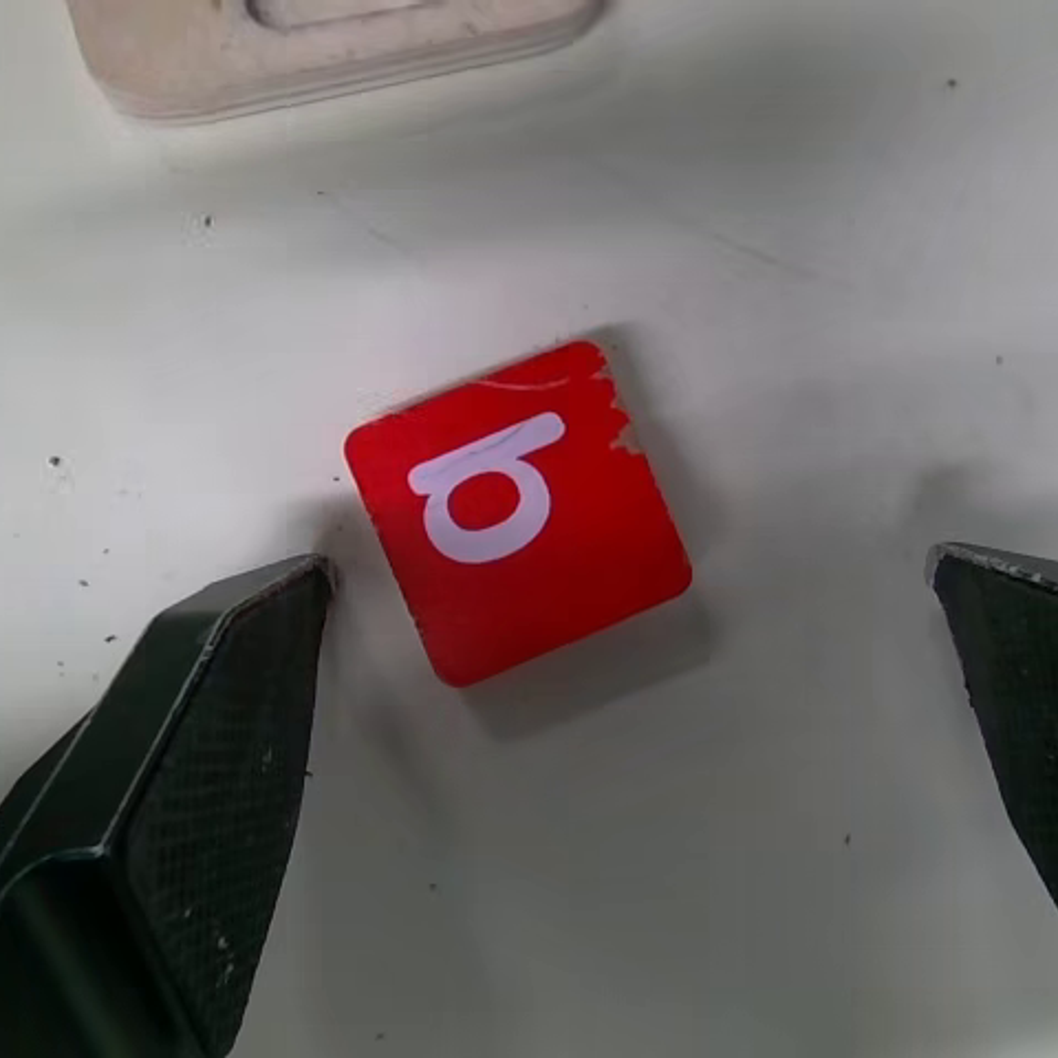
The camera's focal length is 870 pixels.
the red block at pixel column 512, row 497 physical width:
1.2 in
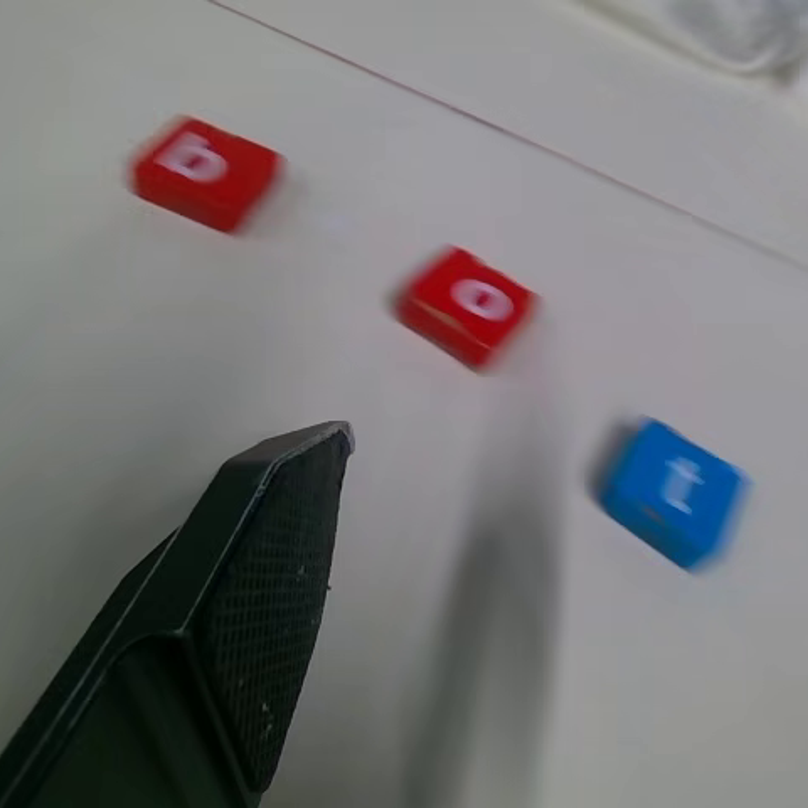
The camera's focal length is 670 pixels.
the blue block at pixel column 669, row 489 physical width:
1.2 in
